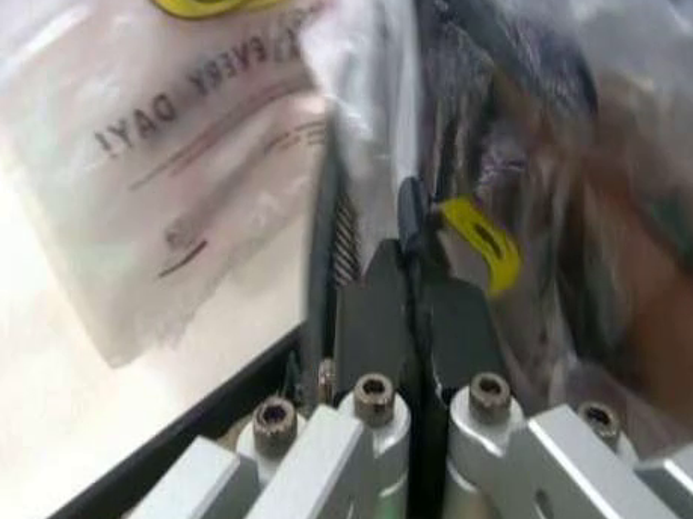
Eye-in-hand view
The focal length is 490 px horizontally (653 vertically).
(1) Judging from the image, how far is the point at (145, 142) from the point at (180, 180)? Give it in mm.
Solution: 31 millimetres
(2) Camera-to-point at (98, 30) range? Give it in mm.
Solution: 279 millimetres
(3) How far away from the viewer does the point at (286, 56) sit? Give it in mm.
Solution: 373 millimetres
(4) Between the point at (145, 142) and the point at (264, 236), which is at greater depth?
Solution: The point at (264, 236)
